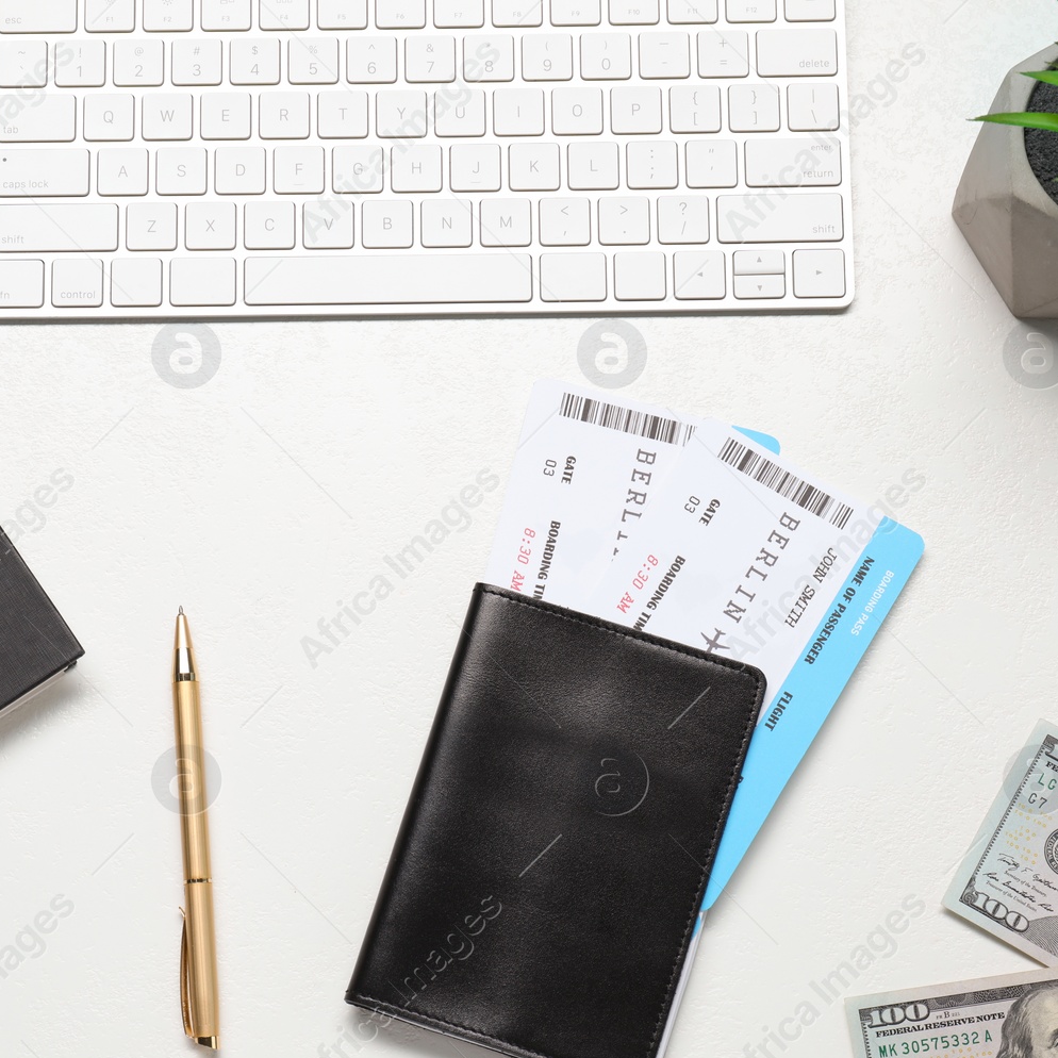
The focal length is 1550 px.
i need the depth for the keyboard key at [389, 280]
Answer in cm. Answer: 51.6
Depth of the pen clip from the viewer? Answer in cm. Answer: 49.8
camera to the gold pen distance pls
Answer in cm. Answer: 49.6
